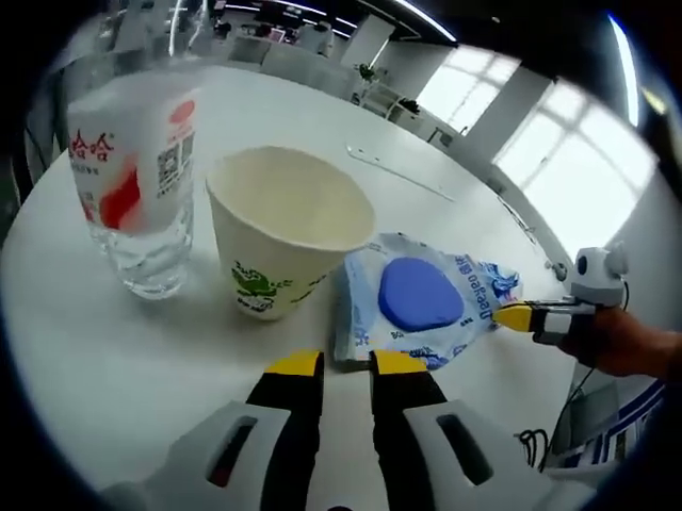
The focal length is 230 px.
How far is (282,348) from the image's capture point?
121 millimetres

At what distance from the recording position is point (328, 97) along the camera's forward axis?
67.1 cm

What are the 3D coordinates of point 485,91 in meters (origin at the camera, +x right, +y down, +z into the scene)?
(2.088, -2.480, 2.247)

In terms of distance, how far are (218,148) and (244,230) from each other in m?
0.214

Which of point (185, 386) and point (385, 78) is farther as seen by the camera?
point (385, 78)

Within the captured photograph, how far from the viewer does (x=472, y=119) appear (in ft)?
8.341

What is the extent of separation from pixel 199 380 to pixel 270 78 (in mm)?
867

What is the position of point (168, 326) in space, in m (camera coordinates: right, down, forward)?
(-0.101, 0.041, 0.092)

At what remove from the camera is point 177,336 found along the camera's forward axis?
0.301ft

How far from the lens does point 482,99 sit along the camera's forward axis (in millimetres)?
2328

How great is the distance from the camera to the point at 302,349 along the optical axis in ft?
0.414

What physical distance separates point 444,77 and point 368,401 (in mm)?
4663

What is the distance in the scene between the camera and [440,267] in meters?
0.237

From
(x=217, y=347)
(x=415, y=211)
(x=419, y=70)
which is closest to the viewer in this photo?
(x=217, y=347)

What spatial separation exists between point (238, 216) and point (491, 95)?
381.6 centimetres

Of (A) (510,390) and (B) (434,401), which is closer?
(B) (434,401)

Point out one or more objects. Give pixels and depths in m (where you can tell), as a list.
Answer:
- paper cup (282,229)
- wet-wipe pouch (421,298): 0.188 m
- bottle (133,176)

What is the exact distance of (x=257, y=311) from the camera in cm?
11.3
